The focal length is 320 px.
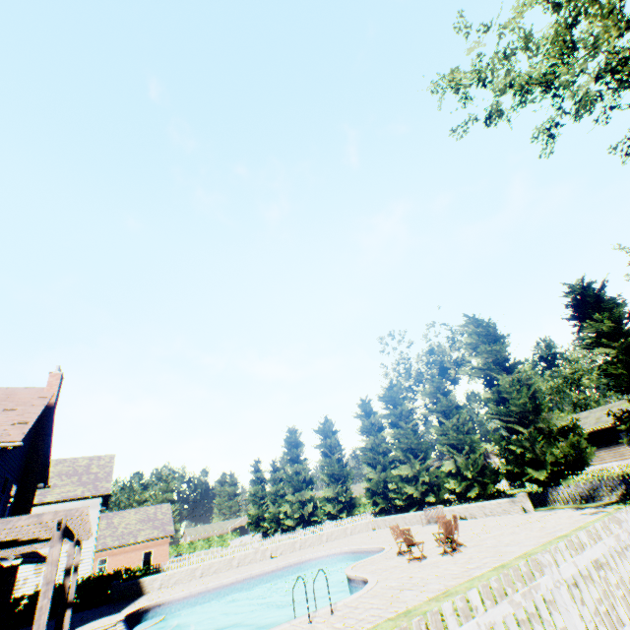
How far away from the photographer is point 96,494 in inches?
1065

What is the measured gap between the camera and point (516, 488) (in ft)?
140

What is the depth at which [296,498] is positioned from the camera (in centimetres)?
4219

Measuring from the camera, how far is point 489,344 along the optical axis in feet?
80.3

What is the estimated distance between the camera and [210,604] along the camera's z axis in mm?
16906

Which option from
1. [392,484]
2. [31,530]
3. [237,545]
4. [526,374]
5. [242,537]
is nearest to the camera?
[31,530]

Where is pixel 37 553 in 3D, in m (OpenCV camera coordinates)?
(-14.68, 12.65, 16.69)

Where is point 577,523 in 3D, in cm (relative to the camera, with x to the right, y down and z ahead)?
(1052, 835, 1263)

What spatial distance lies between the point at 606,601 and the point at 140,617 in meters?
19.5

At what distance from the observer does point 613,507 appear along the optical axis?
14.6 m

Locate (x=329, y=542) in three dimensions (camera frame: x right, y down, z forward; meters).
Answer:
(1.15, 18.37, 25.39)

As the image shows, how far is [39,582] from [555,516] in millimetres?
34260

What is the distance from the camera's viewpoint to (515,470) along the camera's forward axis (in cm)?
2030

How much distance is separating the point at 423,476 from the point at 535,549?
57.4 ft

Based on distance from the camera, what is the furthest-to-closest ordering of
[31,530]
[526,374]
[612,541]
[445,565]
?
[526,374]
[445,565]
[31,530]
[612,541]

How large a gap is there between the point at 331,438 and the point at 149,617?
2446cm

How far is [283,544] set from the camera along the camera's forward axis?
80.2 ft

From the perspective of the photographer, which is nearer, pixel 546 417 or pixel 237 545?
pixel 546 417

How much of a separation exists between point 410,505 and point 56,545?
2802 centimetres

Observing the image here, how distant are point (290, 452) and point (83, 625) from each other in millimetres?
32404

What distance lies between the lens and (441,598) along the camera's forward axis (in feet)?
25.2

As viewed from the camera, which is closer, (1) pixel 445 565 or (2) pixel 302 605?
(1) pixel 445 565

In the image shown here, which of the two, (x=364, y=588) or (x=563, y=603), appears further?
(x=364, y=588)
